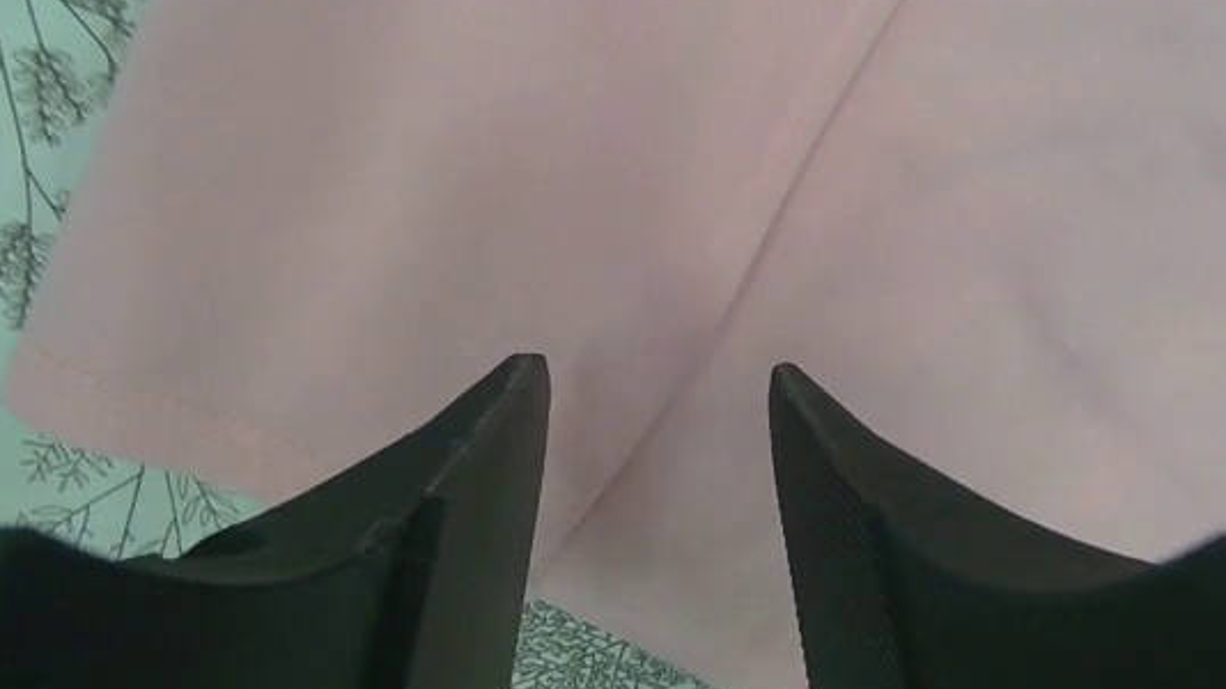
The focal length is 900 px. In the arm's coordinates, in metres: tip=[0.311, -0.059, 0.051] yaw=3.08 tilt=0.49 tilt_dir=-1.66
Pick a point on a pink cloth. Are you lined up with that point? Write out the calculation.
Pink cloth: at (940, 58)
Spot straight below the gripper: (651, 291)
Gap right in the image ≈ 0.054 m
Gap up in the image ≈ 0.046 m
Image right, in the arm's axes = (cos(yaw), sin(yaw)) = (cos(3.08), sin(3.08)) = (-0.998, 0.062)
Image up, in the arm's axes = (-sin(yaw), cos(yaw)) = (-0.062, -0.998)
Move = gap right × image right + gap up × image up = 0.054 × (-0.998, 0.062) + 0.046 × (-0.062, -0.998) = (-0.057, -0.043) m
New position = tip + move = (0.311, -0.059) + (-0.057, -0.043) = (0.254, -0.102) m
Length of the move = √((-0.057)² + (-0.043)²) = 0.071 m
Lined up (within 0.02 m)? 0.071 ≥ 0.02, so no
